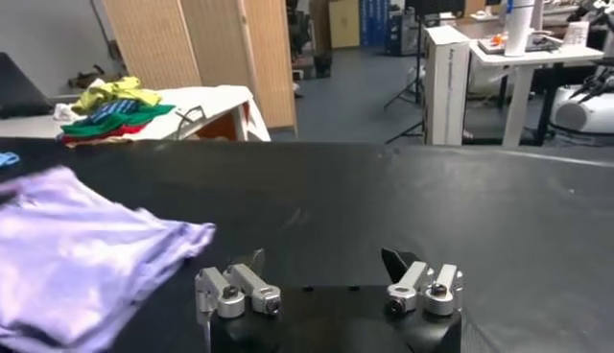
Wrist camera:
From this vantage point, how far off is point column 262, row 82, in mm? -> 2671 mm
From this vantage point, how far off is point column 548, row 158, in mm? -> 510 mm
From this vantage point, how far off is point column 72, row 130, in mm? -> 892 mm
From this vantage point, how far off is point column 340, row 281, in mm? -> 348 mm
From this vantage point, how far off is point column 58, row 78, in mm? -> 3330 mm
From this vantage point, how far off is point column 154, row 185, in mm? -> 610 mm
What is the distance between the camera and point column 430, row 170, in mm? -> 527 mm
